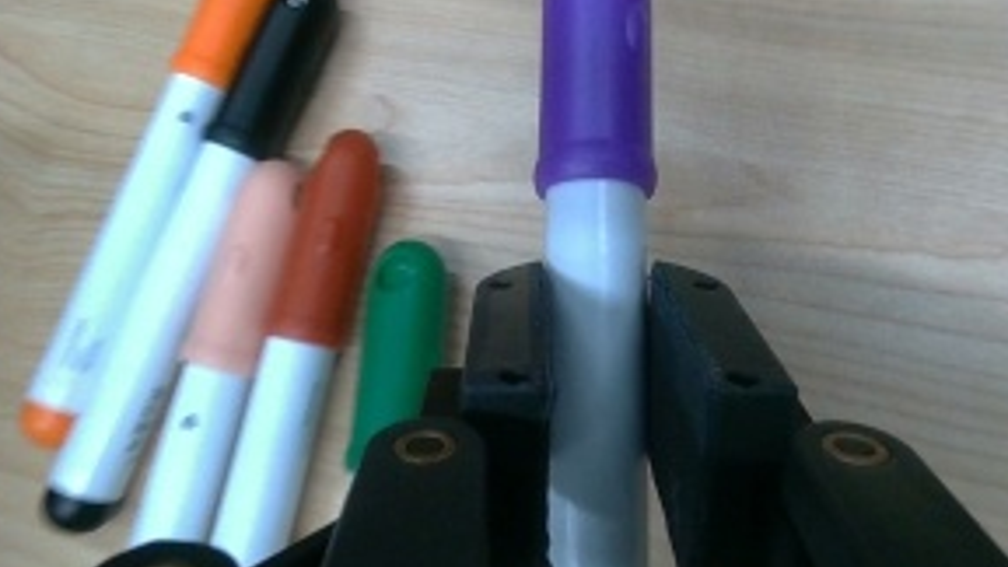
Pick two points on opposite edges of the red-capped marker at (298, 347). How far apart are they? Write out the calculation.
True span ≈ 1.4 cm
Edge pixels: (266, 339), (333, 357)
Apparent span = √((333 - 266)² + (357 - 339)²) = 69 px
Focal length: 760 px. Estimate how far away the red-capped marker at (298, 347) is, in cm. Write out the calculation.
Distance from the camera = focal length · true span / apparent span = 760 · 1.4 / 69 = 15.4 cm
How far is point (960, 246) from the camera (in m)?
0.142
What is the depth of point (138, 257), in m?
0.170
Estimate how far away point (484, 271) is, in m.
0.164
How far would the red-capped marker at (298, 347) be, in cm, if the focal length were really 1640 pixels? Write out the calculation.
Distance from the camera = focal length · true span / apparent span = 1640 · 1.4 / 69 = 33.3 cm
